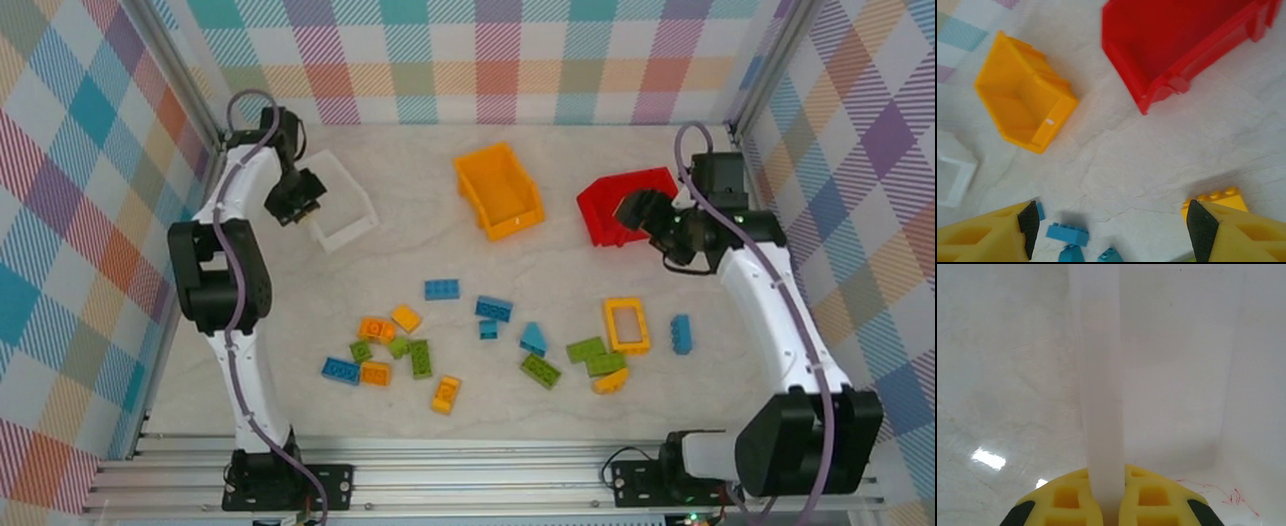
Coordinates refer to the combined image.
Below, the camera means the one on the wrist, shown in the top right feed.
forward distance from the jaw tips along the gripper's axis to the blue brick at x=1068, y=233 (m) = 0.16
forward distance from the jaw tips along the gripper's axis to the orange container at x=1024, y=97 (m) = 0.34
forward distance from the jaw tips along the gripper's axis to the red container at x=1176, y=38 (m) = 0.23
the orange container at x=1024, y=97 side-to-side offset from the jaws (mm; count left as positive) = +172
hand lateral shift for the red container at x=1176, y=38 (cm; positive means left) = -8
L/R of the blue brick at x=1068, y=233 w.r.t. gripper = left
